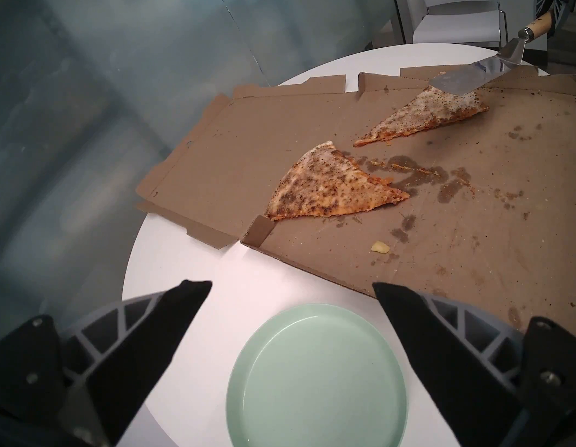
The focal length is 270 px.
If I'm looking through this camera, how far away is the mint-green plate at pixel (319, 394) (inches)? No need to be exact.
Answer: 10
closer to camera: pixel (503, 135) or pixel (487, 29)?
Answer: pixel (503, 135)
Please identify which of pixel (507, 25) and pixel (294, 29) is nearest the camera.
Answer: pixel (294, 29)
Is pixel (295, 196) nearer the camera than pixel (147, 143) is? Yes or no?
Answer: Yes.
